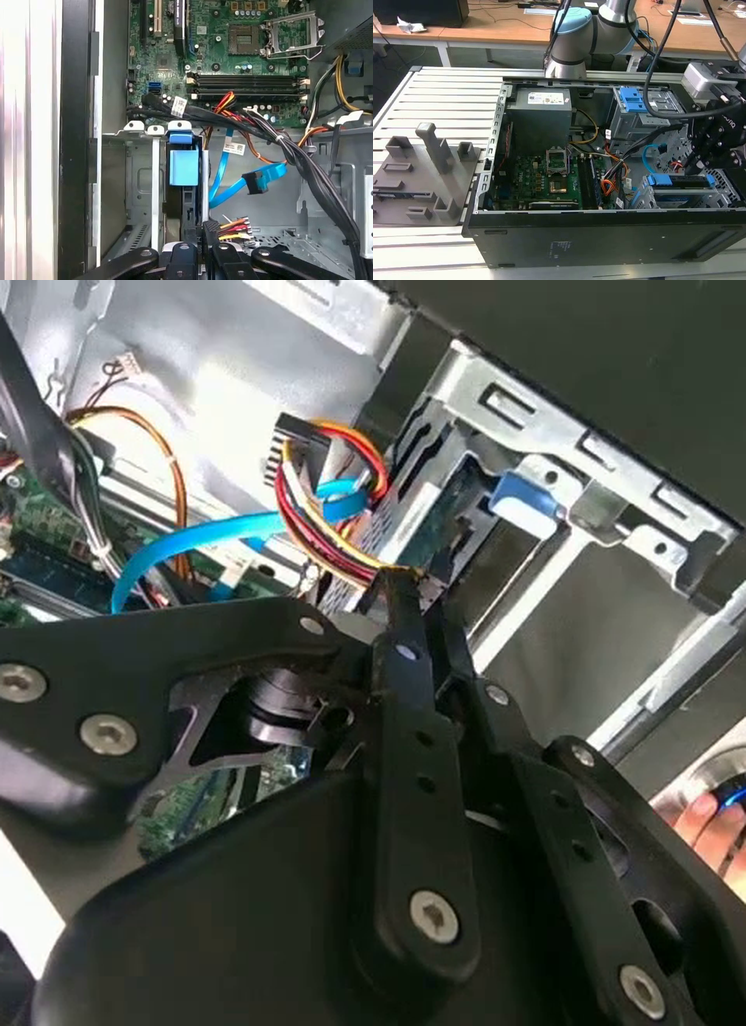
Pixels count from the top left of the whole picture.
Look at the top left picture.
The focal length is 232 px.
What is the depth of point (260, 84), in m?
0.305
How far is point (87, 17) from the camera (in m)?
0.158
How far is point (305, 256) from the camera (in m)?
0.252
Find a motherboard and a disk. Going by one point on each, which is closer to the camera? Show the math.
Motherboard: pixel (233, 52), depth ~ 31.1 cm
Disk: pixel (183, 167), depth ~ 17.2 cm
Comparison: 17.2 < 31.1
Answer: disk
